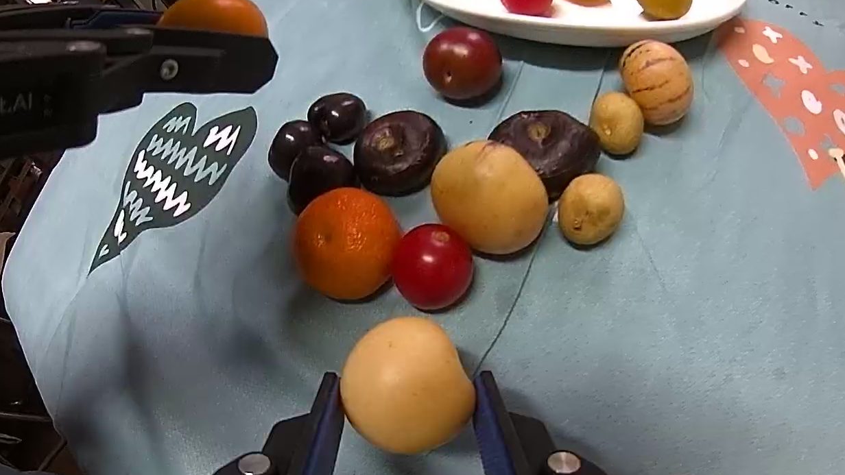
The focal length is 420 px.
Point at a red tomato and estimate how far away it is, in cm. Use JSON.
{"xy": [433, 261], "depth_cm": 14.8}
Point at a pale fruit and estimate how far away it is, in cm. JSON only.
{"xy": [407, 391], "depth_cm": 10.3}
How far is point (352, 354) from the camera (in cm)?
11.5
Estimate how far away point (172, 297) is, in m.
0.208
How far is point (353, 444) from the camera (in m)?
0.153
